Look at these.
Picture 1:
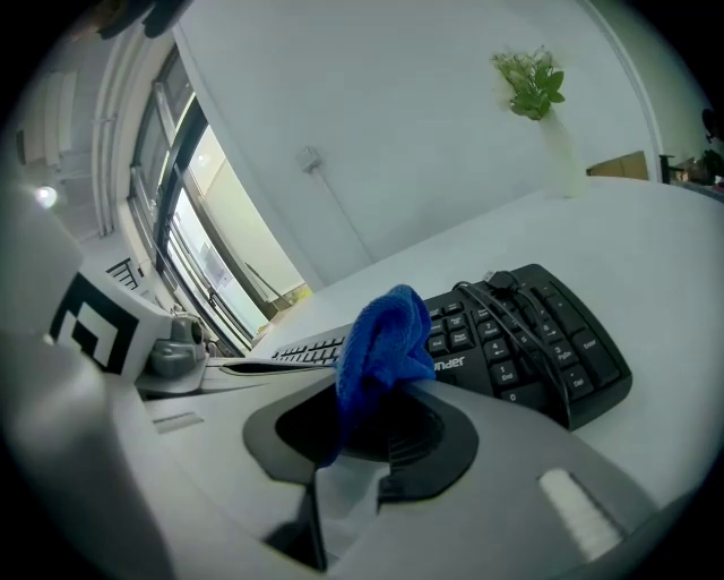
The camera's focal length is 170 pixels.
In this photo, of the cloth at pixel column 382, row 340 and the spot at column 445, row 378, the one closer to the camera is the cloth at pixel column 382, row 340.
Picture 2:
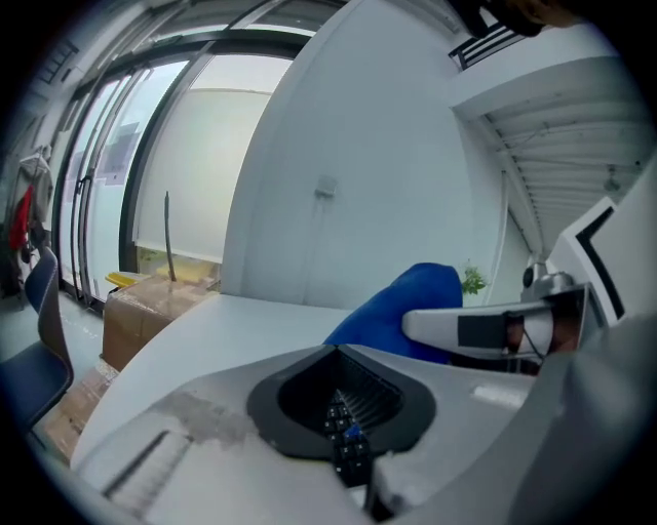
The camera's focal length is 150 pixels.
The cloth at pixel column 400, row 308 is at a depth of 119 millimeters.
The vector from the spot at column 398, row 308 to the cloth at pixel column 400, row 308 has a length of 2 millimeters.
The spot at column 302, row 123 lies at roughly 537 millimeters from the camera.
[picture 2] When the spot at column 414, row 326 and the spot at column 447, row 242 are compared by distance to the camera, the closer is the spot at column 414, row 326.
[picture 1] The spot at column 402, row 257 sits 475 millimeters from the camera.
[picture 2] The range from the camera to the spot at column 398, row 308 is 119 millimeters.
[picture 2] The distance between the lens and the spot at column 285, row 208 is 602 millimeters.
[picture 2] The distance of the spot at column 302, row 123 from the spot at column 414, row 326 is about 831 millimeters.
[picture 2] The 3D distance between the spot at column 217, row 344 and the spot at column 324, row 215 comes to 592 millimeters.
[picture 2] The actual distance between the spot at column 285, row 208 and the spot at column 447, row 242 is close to 1015 millimeters.
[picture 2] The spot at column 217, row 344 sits 262 millimeters from the camera.
